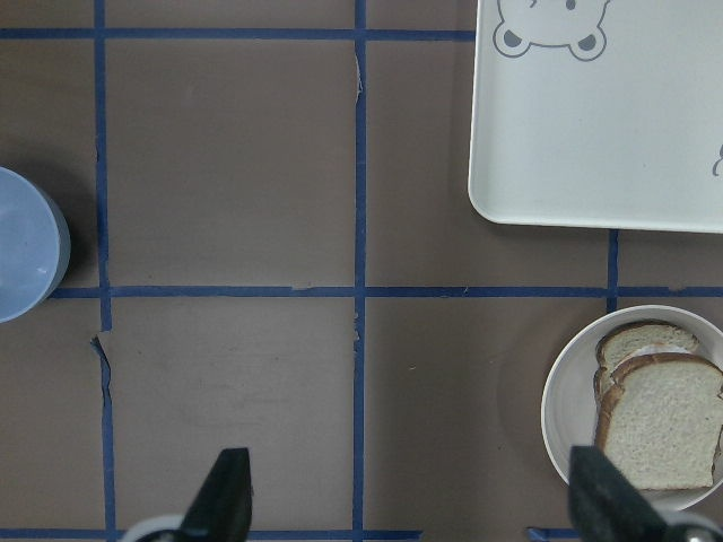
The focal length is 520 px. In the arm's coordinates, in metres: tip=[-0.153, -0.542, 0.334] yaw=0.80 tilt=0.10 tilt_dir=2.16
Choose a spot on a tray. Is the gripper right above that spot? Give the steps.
Tray: pixel (599, 102)
Where the gripper would land: (373, 328)
Offset right in the image: about 0.213 m
Offset up in the image: about 0.207 m
Image right, in the arm's axes = (cos(yaw), sin(yaw)) = (cos(0.80), sin(0.80)) = (0.697, 0.717)
Image up, in the arm's axes = (-sin(yaw), cos(yaw)) = (-0.717, 0.697)
Move = offset right * image right + offset up * image up = 0.213 * (0.697, 0.717) + 0.207 * (-0.717, 0.697) = (0.000, 0.297) m
New position = tip + move = (-0.153, -0.542) + (0.000, 0.297) = (-0.153, -0.245) m
Distance to move = sqrt(0.000^2 + 0.297^2) = 0.297 m
Lined up (within 0.02 m)? 0.297 >= 0.02, so no
